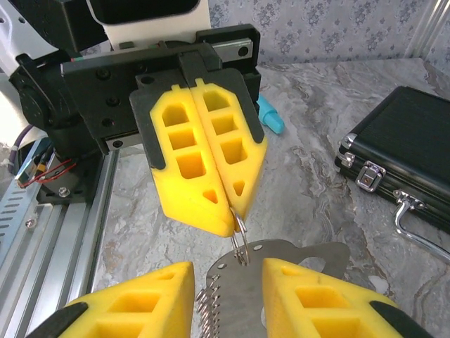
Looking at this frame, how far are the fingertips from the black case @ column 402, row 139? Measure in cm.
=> 34.9 centimeters, roughly.
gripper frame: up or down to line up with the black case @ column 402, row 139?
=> The gripper should go down.
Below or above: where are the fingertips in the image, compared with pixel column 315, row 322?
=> In the image, the fingertips are above pixel column 315, row 322.
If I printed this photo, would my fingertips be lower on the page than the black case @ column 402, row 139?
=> Yes.
